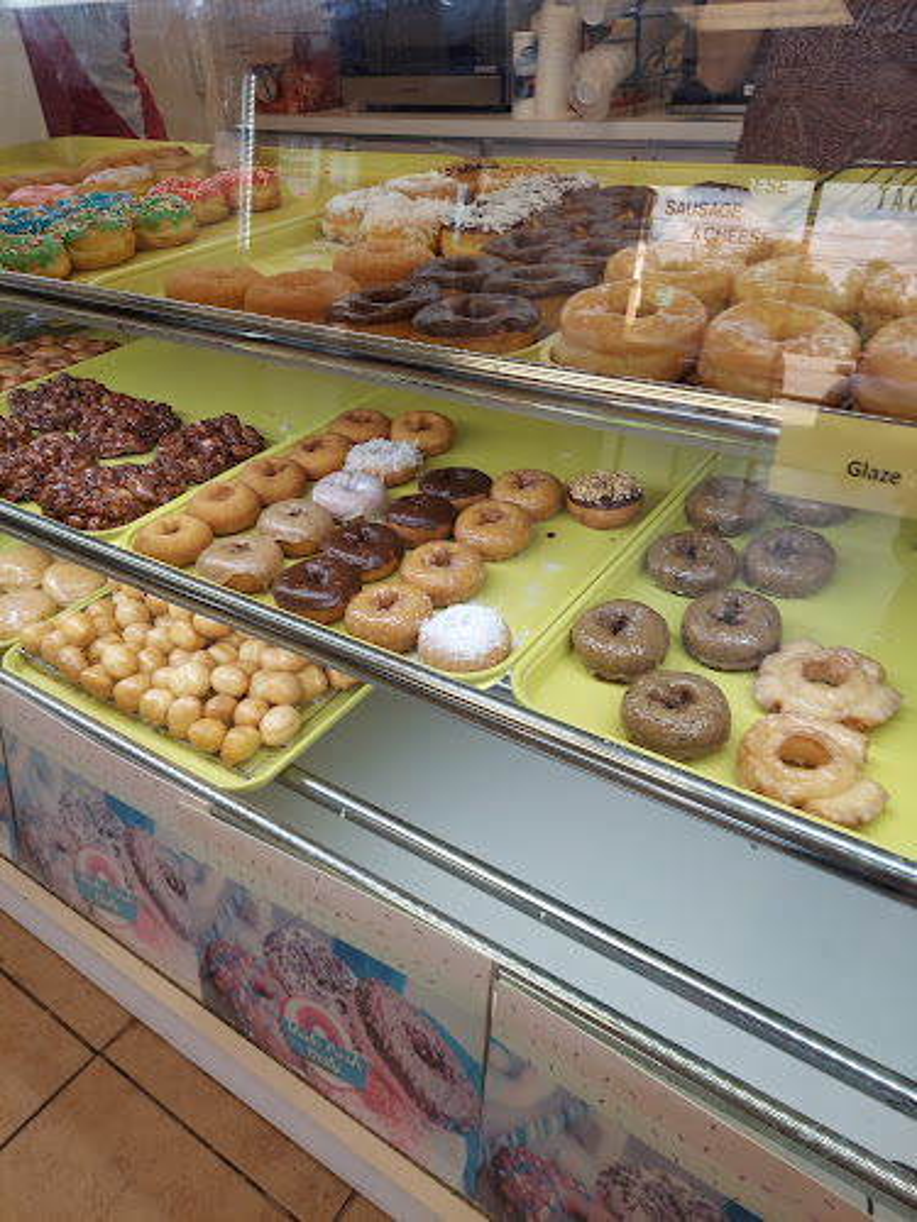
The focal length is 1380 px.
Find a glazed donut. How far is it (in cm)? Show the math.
Location: (778, 353)
Endpoints: (703, 348), (857, 355)
Span in the image = √((857 - 703)² + (355 - 348)²) = 154 px
Physical span ≈ 9.8 cm
Distance from the camera = focal length × physical span / span in the image = 1380 × 9.8 / 154 = 87.8 cm
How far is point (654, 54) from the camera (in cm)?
107.0
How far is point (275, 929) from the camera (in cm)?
113.9
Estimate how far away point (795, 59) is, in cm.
102.8
